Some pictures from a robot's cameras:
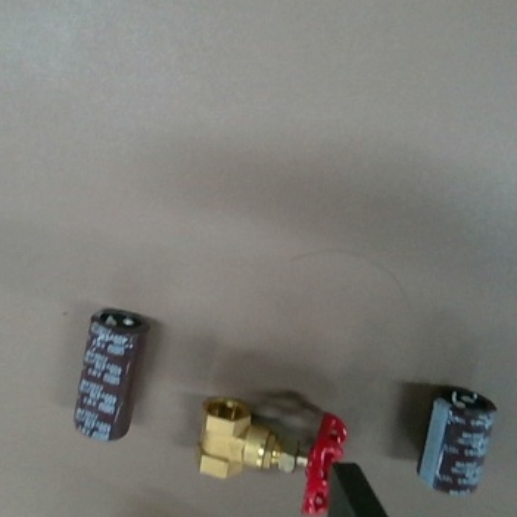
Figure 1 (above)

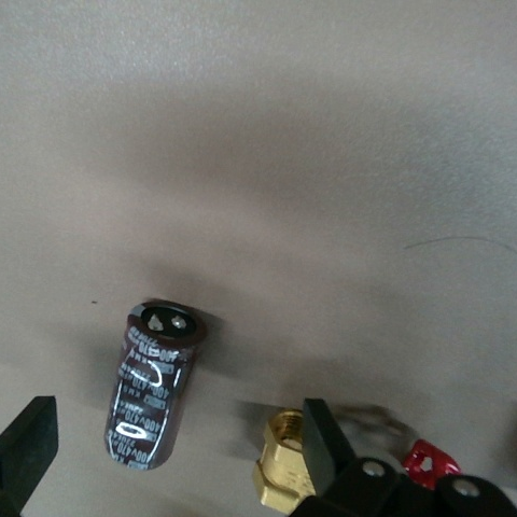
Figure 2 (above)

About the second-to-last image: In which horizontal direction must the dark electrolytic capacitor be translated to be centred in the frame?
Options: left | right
right
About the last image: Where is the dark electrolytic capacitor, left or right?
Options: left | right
left
